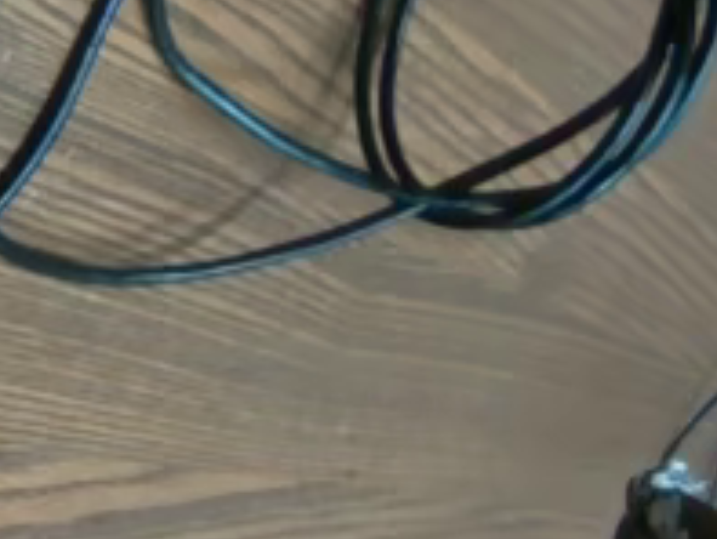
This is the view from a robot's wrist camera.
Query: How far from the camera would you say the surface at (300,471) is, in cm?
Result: 43.8 centimeters
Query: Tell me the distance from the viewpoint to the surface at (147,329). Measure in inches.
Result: 13.2 inches
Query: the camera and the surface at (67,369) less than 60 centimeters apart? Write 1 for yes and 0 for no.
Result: 1
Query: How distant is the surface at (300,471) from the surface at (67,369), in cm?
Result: 14.0 centimeters
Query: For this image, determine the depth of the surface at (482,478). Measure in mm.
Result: 562 millimeters
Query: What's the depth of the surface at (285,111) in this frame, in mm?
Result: 346 millimeters
